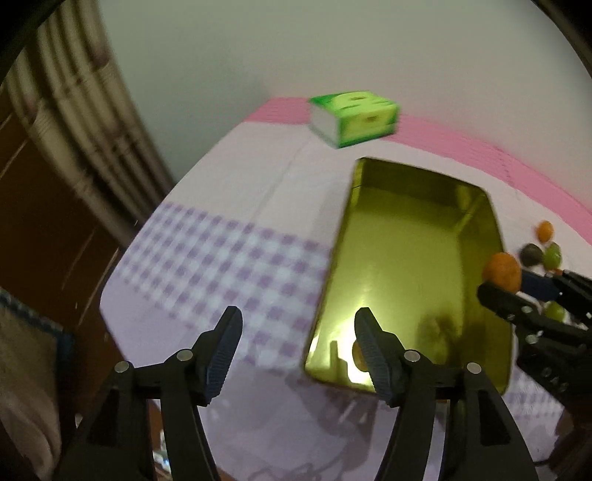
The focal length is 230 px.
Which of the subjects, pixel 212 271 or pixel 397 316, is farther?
pixel 212 271

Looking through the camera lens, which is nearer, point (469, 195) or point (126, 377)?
point (126, 377)

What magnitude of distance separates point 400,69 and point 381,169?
30.4cm

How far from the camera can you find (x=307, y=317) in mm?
199

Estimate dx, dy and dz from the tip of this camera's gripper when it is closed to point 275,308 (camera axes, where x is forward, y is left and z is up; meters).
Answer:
(0.075, 0.020, -0.020)

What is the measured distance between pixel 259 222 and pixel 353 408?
0.22 m

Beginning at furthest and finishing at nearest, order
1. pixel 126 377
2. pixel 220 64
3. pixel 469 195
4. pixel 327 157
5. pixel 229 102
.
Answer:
pixel 229 102 → pixel 220 64 → pixel 327 157 → pixel 469 195 → pixel 126 377

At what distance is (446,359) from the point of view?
0.520 ft

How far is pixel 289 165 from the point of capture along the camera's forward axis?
1.040 feet

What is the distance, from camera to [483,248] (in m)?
0.20

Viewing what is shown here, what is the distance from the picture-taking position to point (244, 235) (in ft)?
0.84

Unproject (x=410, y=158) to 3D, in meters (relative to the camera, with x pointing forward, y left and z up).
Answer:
(0.311, -0.183, 0.146)

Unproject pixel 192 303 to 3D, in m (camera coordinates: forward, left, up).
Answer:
(0.216, 0.109, -0.057)

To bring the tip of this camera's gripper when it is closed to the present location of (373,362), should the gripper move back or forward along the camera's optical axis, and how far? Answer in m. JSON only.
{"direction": "back", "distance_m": 0.048}

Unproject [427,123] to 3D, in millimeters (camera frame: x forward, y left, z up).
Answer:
(375, -281, 272)

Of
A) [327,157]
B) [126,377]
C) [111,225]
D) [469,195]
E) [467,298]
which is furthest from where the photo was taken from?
[111,225]

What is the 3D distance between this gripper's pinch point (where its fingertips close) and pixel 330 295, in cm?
8.3

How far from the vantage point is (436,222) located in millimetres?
238

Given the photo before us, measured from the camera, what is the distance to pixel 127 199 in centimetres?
77.1

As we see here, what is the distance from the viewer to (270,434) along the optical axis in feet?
0.47

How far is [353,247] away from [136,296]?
26.3 centimetres

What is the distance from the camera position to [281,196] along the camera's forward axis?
283mm

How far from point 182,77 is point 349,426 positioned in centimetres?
86.4

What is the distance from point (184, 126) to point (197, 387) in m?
0.88

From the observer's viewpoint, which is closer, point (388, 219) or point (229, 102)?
point (388, 219)

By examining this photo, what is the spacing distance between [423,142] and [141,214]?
3.592 ft

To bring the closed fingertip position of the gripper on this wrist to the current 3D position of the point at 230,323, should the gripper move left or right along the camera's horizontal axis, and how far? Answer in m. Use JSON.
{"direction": "left", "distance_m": 0.030}
